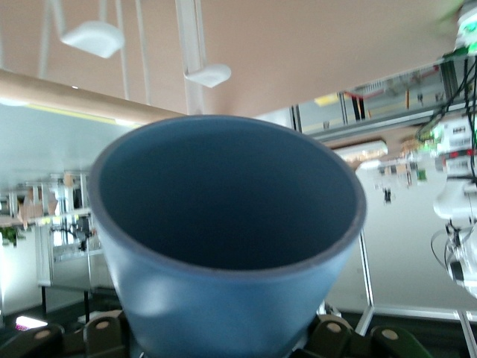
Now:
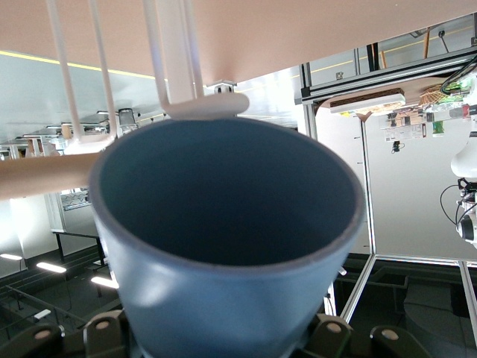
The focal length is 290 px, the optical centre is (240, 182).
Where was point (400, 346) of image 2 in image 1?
on the gripper
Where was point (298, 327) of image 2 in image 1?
on the gripper
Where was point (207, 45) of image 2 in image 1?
hidden
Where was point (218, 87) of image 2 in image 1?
hidden
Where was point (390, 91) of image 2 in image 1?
[373, 139]
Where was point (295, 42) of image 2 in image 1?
[283, 87]
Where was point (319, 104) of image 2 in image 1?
hidden
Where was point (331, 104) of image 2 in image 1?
hidden
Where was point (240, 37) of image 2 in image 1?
[238, 80]
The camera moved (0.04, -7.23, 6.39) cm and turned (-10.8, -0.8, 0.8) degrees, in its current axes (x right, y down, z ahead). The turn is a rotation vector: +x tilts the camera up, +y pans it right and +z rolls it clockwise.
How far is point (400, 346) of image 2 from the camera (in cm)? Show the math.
Same point in image 1: it moves with the camera, so can't triangulate
Depth by eye ≈ 9.6 cm
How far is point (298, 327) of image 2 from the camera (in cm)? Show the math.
Same point in image 1: it moves with the camera, so can't triangulate
Depth by eye ≈ 8.0 cm
